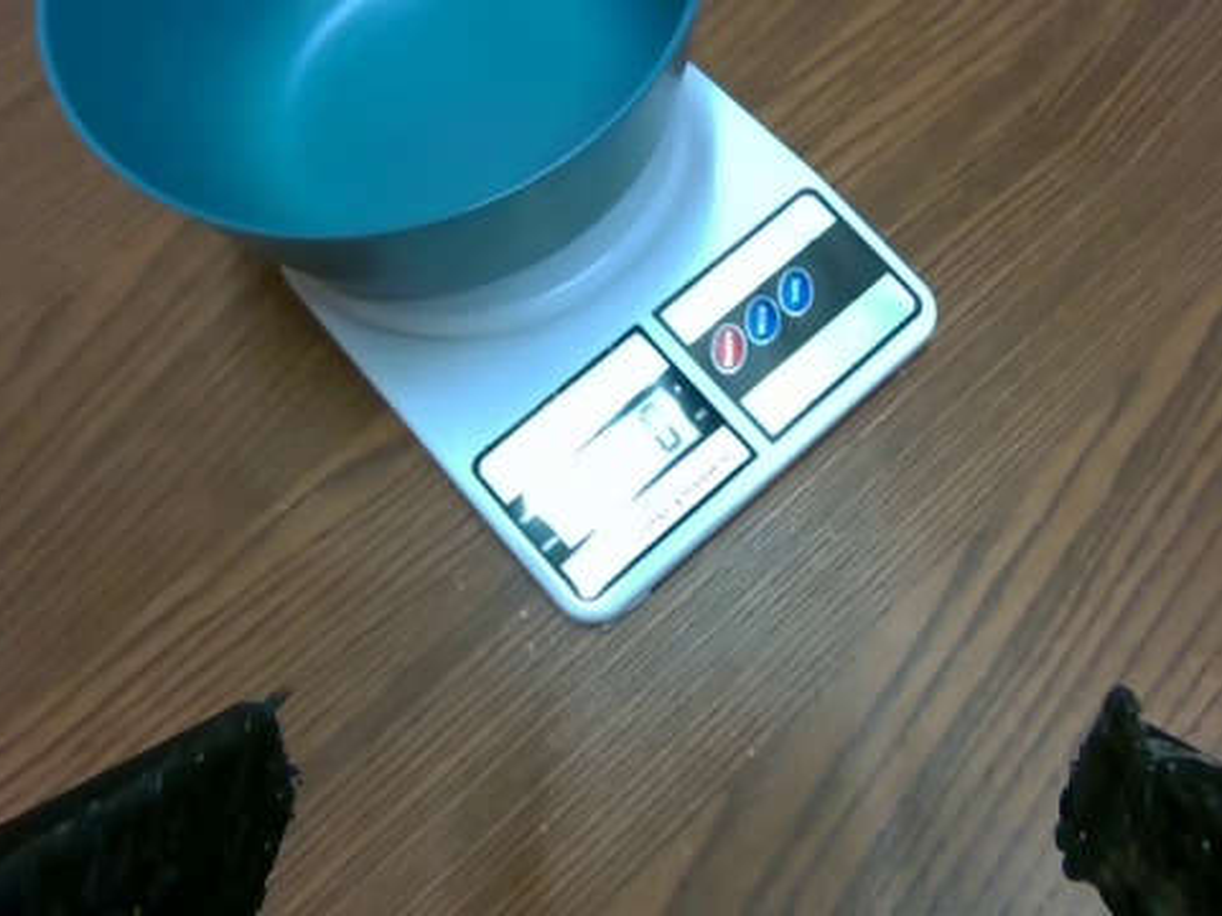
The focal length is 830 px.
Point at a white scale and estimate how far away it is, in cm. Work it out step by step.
Pixel: (617, 385)
Edge pixels: (438, 459), (798, 159)
Span in the image = √((798 − 438)² + (459 − 159)²) = 469 px
Actual span ≈ 15.1 cm
Depth = focal length × actual span / span in the image = 830 × 15.1 / 469 = 26.7 cm
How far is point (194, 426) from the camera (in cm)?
27.8
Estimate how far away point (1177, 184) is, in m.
0.289
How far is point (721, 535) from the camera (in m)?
0.260
